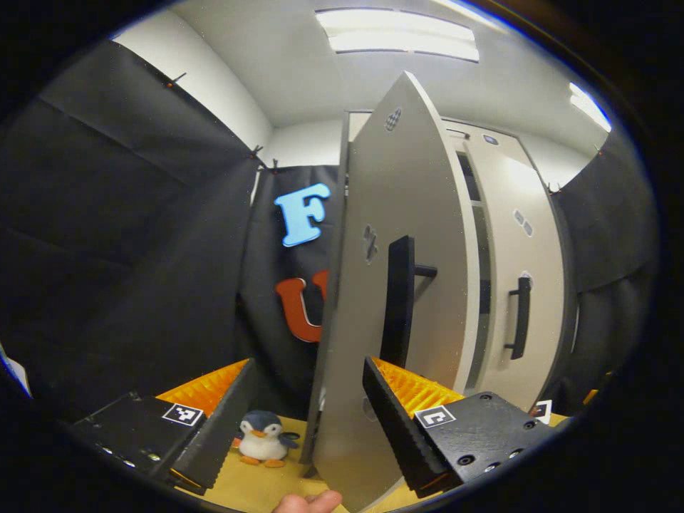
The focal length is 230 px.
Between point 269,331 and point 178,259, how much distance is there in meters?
0.535

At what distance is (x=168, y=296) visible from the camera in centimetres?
55.4

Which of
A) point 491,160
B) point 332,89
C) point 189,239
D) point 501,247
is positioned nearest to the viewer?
point 501,247

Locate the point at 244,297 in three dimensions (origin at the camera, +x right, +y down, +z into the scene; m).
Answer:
(-0.431, 0.207, 0.945)

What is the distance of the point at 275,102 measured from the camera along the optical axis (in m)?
1.338

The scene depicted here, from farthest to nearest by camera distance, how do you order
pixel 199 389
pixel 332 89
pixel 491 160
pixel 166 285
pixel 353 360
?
pixel 332 89, pixel 166 285, pixel 491 160, pixel 353 360, pixel 199 389

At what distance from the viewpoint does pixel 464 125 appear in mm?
455

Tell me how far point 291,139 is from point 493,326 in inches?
74.92

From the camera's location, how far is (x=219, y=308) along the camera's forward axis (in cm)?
80.2

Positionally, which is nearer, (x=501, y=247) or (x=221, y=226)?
(x=501, y=247)

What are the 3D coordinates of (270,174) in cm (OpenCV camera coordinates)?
(-37.1, -50.0, 111.5)

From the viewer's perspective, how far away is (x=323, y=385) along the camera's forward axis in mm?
330

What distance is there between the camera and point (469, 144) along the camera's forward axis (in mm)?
419

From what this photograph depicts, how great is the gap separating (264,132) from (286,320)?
1.590 metres

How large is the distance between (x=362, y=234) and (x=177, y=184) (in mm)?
625

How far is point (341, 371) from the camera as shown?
0.290m

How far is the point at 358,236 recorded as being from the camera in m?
0.336

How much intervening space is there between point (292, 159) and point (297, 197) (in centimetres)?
77.0

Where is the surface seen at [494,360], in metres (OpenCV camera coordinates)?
(0.244, 0.179, 0.265)

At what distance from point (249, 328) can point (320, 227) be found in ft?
1.967

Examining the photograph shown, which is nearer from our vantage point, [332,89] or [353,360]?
[353,360]

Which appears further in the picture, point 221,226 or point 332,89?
point 332,89

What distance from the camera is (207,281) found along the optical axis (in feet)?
2.428
